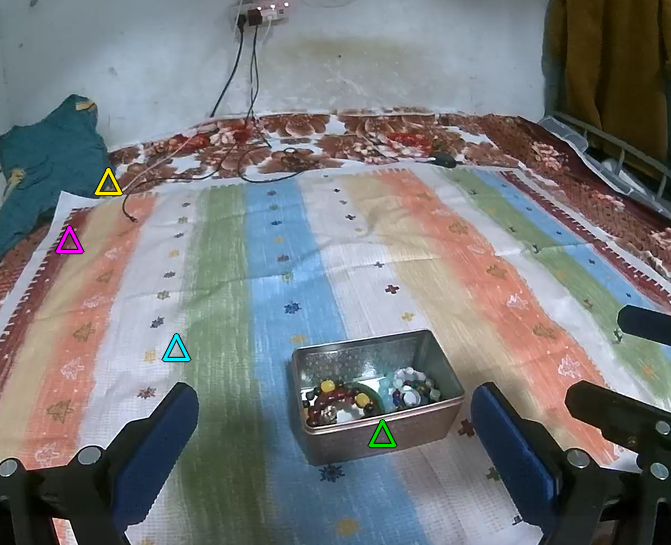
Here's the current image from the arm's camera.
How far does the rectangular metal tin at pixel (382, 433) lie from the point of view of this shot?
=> 25.9 centimetres
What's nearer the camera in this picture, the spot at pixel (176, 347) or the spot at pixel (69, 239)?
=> the spot at pixel (176, 347)
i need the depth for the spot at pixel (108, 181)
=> 78.5 centimetres
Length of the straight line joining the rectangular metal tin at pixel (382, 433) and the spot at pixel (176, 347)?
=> 26.6 centimetres
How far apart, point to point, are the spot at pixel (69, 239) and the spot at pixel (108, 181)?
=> 27.1 centimetres
